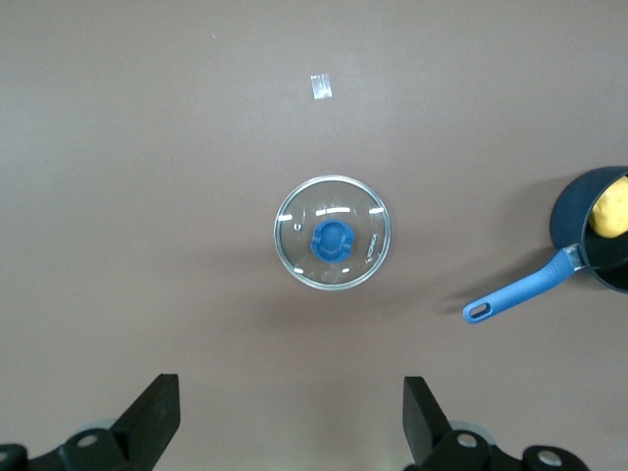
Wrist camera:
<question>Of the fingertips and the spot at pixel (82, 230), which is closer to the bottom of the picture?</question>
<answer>the fingertips</answer>
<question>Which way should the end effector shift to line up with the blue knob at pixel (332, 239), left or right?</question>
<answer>right</answer>
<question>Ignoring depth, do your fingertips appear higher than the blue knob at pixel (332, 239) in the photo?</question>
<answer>no</answer>
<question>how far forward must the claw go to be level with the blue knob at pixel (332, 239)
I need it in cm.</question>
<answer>36.0 cm</answer>
